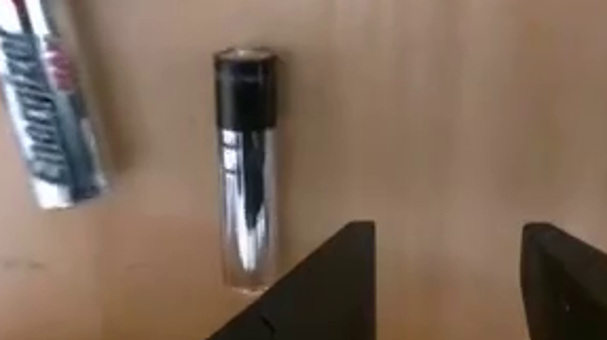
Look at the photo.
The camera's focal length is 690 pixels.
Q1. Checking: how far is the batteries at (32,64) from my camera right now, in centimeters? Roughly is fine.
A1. 11cm

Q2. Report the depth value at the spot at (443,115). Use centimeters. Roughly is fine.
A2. 11cm

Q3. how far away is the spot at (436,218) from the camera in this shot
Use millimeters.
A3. 118mm

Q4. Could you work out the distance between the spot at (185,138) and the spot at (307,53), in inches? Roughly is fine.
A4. 1in

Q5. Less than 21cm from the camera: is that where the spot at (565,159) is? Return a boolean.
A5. true

